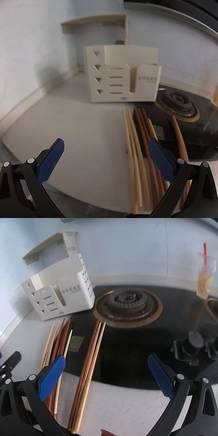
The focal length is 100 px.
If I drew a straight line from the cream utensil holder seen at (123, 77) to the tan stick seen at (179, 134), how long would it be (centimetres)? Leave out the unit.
20.1
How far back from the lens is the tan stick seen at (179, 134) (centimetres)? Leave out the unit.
19.5
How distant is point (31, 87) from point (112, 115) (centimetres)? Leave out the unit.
30.3
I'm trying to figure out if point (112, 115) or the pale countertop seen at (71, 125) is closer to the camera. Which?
pale countertop seen at (71, 125)
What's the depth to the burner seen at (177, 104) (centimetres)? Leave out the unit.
27.2
